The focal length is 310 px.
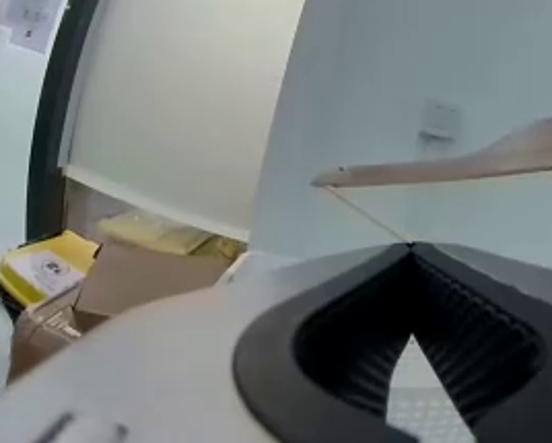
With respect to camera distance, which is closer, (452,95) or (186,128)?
(452,95)

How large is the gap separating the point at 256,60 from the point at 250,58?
0.96 inches

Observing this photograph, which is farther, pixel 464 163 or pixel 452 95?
pixel 452 95

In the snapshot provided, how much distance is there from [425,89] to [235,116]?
69.7cm

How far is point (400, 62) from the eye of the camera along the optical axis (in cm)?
59.3

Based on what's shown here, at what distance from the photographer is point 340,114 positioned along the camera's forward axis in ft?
2.151

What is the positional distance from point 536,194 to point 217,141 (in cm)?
103.1

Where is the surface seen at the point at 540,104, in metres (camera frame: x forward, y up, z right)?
(0.533, 0.246, 0.629)

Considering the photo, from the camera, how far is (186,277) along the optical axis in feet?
2.451

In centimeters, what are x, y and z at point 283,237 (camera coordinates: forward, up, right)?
(75.2, -3.6, 1.6)

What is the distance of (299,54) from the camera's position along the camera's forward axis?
0.631m

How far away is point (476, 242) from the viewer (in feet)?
2.190

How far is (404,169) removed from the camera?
26.4 cm

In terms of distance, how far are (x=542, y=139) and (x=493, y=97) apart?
1.756 ft

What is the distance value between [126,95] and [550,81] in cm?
146.0

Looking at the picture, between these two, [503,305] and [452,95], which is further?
[452,95]

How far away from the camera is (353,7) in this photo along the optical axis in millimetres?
580

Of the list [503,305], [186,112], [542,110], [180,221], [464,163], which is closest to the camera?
[503,305]

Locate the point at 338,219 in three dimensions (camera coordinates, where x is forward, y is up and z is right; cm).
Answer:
(72.1, 0.2, 13.7)

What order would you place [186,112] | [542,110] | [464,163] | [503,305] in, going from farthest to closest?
[186,112] > [542,110] > [464,163] > [503,305]

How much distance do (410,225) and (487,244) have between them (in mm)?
201

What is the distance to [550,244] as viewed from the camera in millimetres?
627

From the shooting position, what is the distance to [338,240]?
2.407ft
